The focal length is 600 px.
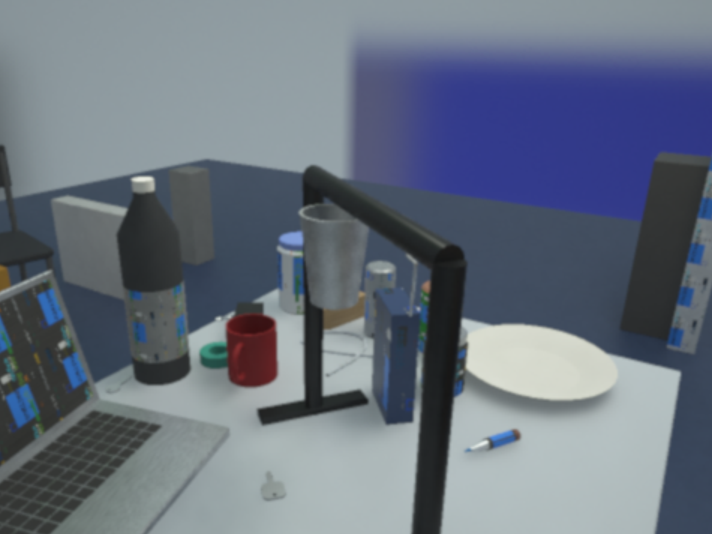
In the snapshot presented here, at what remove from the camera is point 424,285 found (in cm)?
100.8

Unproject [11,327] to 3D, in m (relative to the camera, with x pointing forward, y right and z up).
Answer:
(0.739, -0.427, -0.076)

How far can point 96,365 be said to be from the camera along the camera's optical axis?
8.338 ft

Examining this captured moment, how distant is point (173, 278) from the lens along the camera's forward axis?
88.1cm

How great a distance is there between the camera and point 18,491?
2.217 ft

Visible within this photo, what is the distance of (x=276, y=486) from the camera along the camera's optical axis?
0.71 metres

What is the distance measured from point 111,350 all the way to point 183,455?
2.12 metres

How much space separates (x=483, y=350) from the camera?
1037mm

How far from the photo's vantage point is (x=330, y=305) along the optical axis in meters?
0.66

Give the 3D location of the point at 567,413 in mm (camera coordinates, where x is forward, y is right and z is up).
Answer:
(879, 309, -214)

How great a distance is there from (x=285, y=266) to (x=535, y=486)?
60.7 centimetres

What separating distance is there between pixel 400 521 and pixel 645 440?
1.249ft

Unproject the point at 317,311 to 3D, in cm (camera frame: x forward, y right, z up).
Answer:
(80.1, -5.2, -5.9)

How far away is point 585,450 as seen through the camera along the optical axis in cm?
79.7

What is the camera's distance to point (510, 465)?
2.504 ft
